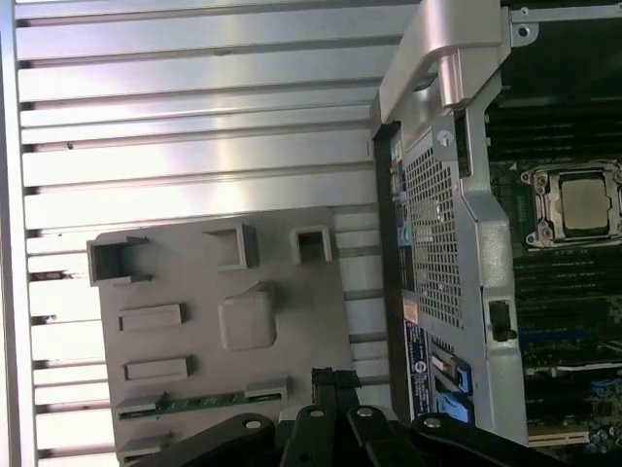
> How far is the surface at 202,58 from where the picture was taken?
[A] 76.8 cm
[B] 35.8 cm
B
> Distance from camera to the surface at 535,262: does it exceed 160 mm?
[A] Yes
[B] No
A
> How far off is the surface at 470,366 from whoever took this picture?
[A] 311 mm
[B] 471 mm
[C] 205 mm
C
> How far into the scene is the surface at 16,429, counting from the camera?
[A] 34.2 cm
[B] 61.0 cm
A
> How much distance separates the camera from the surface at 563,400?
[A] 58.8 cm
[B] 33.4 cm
B
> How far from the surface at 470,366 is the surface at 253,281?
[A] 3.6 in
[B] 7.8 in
B
